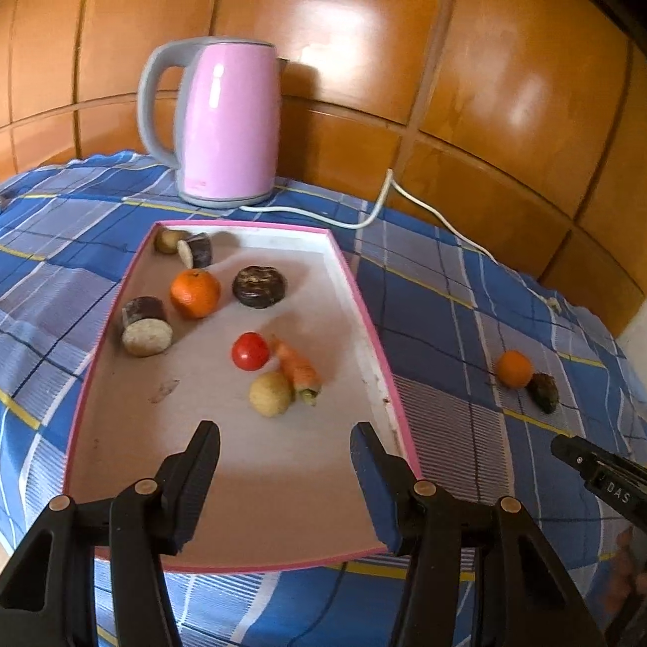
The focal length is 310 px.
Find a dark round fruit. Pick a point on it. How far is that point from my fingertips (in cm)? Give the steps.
Where the fingertips would meet: pixel (282, 426), depth ≈ 13.1 cm
Dark round fruit: pixel (259, 286), depth ≈ 23.7 cm
Ahead = object depth − fingertip depth = 23.7 − 13.1 = 10.6 cm
Right of the fingertips ≈ -1.8 cm
Down from the fingertips ≈ -8.2 cm
Straight-line distance = √(ahead² + right² + down²) = √(10.6² + (-1.8)² + (-8.2)²) = 13.5 cm
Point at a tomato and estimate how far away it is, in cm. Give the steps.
Position in the image: (250, 351)
Opposite edges: (236, 366), (264, 338)
Apparent size = √((264 − 236)² + (366 − 338)²) = 40 px
Real size ≈ 2.6 cm
Distance = focal length × real size / apparent size = 310 × 2.6 / 40 = 20.1 cm
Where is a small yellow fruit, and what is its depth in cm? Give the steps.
Position in the image: (270, 394)
Opposite edges: (261, 375), (281, 414)
Apparent size = √((281 − 261)² + (414 − 375)²) = 44 px
Real size ≈ 2.6 cm
Distance = focal length × real size / apparent size = 310 × 2.6 / 44 = 18.3 cm
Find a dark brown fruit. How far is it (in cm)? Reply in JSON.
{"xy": [544, 392], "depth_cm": 23.3}
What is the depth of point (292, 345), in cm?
23.0
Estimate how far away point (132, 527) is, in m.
0.055
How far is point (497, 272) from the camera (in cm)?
38.9
